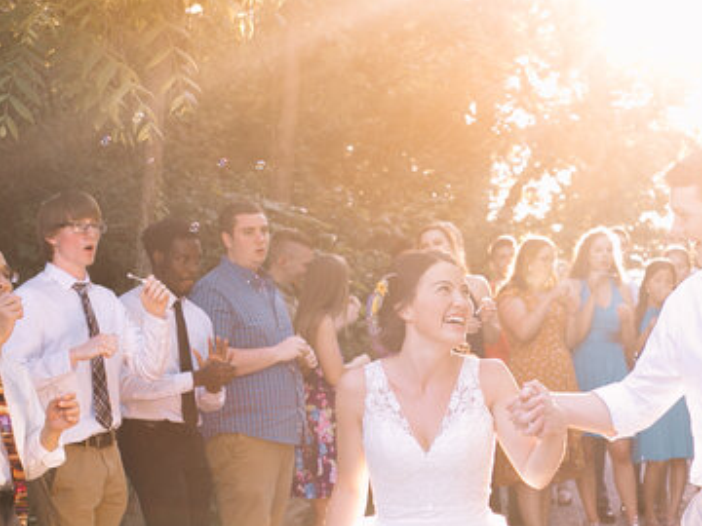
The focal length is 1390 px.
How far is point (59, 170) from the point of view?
38.3ft

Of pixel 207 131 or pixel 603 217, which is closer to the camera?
pixel 207 131

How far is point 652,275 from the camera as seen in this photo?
11446 millimetres

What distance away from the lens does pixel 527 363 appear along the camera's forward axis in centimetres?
1083

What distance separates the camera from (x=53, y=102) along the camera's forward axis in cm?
1093

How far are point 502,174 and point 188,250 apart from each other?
56.8ft

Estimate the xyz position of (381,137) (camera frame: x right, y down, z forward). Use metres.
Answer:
(0.46, -1.76, 20.09)

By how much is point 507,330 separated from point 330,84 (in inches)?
345

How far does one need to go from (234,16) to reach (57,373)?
3.65 metres

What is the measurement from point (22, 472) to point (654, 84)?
73.1 feet

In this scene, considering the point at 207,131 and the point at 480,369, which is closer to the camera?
the point at 480,369

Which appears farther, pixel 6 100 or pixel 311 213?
pixel 311 213

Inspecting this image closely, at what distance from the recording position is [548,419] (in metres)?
4.54

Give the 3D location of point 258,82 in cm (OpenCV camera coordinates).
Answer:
(-110, -221, 1798)

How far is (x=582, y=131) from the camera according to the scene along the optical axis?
24465 mm

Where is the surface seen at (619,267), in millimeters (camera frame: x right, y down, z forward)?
(2212, 30, 11418)

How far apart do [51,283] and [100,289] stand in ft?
0.78

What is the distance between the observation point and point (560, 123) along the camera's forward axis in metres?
24.3

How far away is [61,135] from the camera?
1155 centimetres

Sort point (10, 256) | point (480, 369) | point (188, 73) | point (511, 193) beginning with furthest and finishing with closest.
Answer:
point (511, 193) > point (10, 256) > point (188, 73) > point (480, 369)

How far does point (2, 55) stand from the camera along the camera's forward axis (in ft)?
28.7

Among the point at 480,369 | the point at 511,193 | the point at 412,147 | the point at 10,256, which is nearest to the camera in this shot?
the point at 480,369

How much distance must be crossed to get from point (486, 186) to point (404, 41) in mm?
4154
